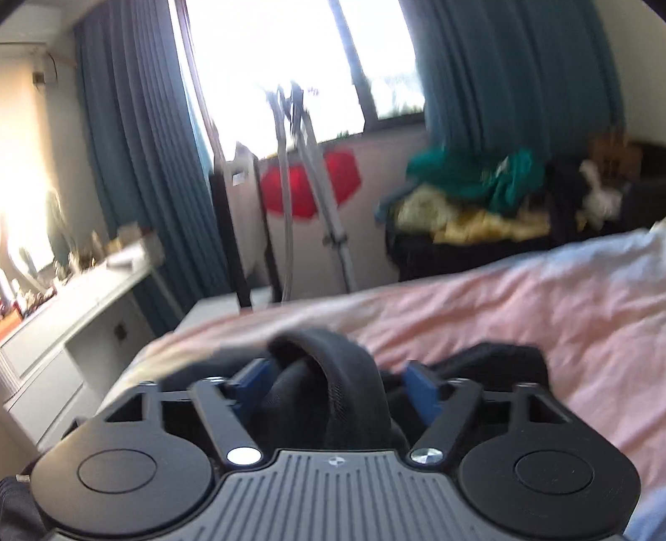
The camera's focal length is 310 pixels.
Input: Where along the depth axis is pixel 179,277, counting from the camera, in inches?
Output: It's roughly 65.7 inches from the lens.
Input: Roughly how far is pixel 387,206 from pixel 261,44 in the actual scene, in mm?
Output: About 1247 millimetres, straight-line.
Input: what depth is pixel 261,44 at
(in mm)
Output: 1437 millimetres or so.
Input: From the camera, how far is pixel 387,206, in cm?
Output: 130.2 centimetres.
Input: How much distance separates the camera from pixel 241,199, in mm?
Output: That's 927 millimetres.
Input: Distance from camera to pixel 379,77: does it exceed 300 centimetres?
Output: no
